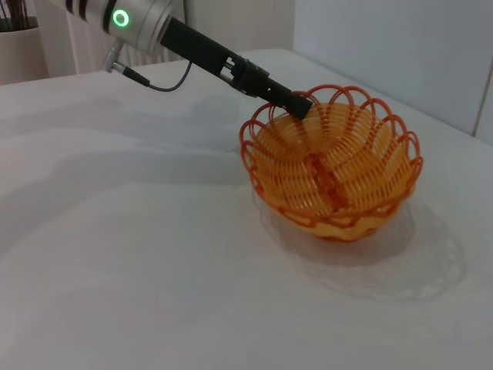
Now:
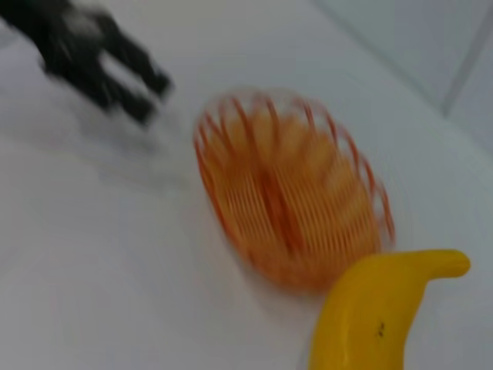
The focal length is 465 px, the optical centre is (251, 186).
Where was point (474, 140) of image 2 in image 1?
out of view
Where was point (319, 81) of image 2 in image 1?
hidden
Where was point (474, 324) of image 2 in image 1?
out of view
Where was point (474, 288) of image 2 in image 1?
out of view
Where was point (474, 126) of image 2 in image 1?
out of view
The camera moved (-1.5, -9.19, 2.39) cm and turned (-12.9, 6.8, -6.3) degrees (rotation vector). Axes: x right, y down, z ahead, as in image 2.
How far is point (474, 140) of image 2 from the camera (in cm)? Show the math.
Match in image 1: out of view, so can't triangulate
Depth by eye: about 52.2 cm
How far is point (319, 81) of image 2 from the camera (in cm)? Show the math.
Match in image 1: hidden, so can't triangulate
Depth by eye: about 55.7 cm
